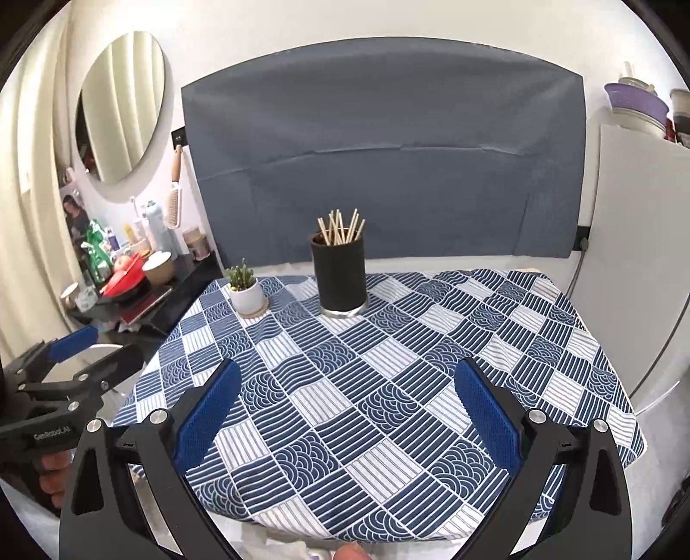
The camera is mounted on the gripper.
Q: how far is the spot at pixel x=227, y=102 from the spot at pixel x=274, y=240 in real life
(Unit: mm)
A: approximately 432 mm
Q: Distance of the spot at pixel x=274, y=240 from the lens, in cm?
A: approximately 74.9 cm
